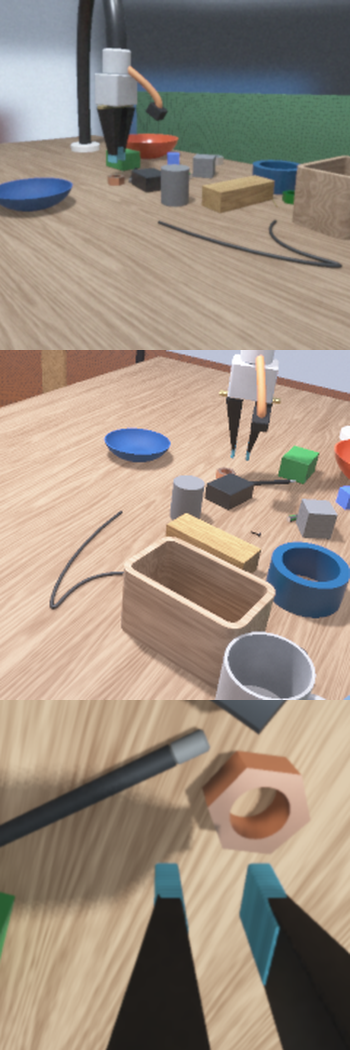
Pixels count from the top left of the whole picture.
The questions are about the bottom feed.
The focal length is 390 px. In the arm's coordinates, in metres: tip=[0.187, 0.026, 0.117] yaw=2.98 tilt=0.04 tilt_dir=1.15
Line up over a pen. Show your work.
Pen: at (77, 800)
Going straight down, the gripper lands at: (193, 819)
Offset right in the picture ≈ -0.046 m
Offset up in the picture ≈ 0.013 m
Picture right, in the arm's axes = (cos(yaw), sin(yaw)) = (cos(2.98), sin(2.98)) = (-0.987, 0.161)
Picture up, in the arm's axes = (-sin(yaw), cos(yaw)) = (-0.161, -0.987)
Move = offset right × picture right + offset up × picture up = -0.046 × (-0.987, 0.161) + 0.013 × (-0.161, -0.987) = (0.043, -0.020) m
Goal = tip + move = (0.187, 0.026) + (0.043, -0.020) = (0.230, 0.006) m
Distance to move = √(0.043² + (-0.020)²) = 0.047 m
Lined up before moving (within 0.02 m)? 0.047 ≥ 0.02, so no
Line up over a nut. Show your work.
Nut: at (266, 822)
Going straight down, the gripper lands at: (193, 819)
Offset right in the picture ≈ 0.026 m
Offset up in the picture ≈ 0.003 m
Picture right, in the arm's axes = (cos(yaw), sin(yaw)) = (cos(2.98), sin(2.98)) = (-0.987, 0.161)
Picture up, in the arm's axes = (-sin(yaw), cos(yaw)) = (-0.161, -0.987)
Move = offset right × picture right + offset up × picture up = 0.026 × (-0.987, 0.161) + 0.003 × (-0.161, -0.987) = (-0.026, 0.001) m
Goal = tip + move = (0.187, 0.026) + (-0.026, 0.001) = (0.161, 0.027) m
Distance to move = √((-0.026)² + 0.001²) = 0.026 m
Lined up before moving (within 0.02 m)? 0.026 ≥ 0.02, so no
